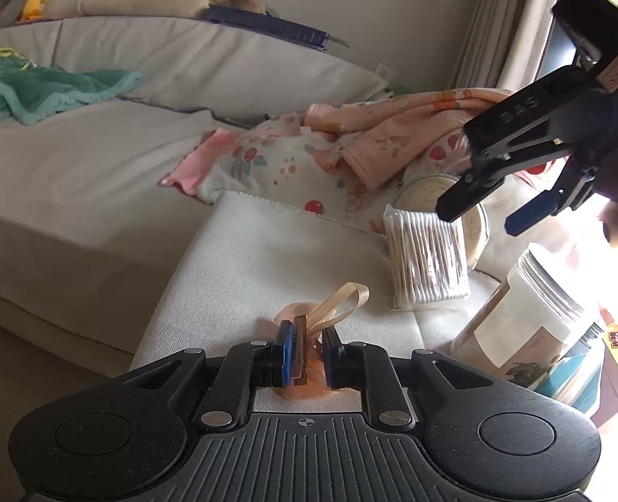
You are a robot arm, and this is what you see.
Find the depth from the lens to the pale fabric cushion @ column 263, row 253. The pale fabric cushion @ column 263, row 253 is at a depth of 0.224 meters.
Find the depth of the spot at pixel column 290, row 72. The spot at pixel column 290, row 72 is at a depth of 0.718 meters.
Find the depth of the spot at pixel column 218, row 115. The spot at pixel column 218, row 115 is at a depth of 0.741 meters.
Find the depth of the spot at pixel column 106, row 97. The spot at pixel column 106, row 97 is at a depth of 0.583 meters.
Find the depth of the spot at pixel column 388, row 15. The spot at pixel column 388, row 15 is at a depth of 0.805 meters.
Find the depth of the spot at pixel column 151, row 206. The spot at pixel column 151, row 206 is at a depth of 0.343 meters.
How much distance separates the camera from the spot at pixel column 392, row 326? Seen from the camera, the spot at pixel column 392, row 326 lies at a depth of 0.208 meters.
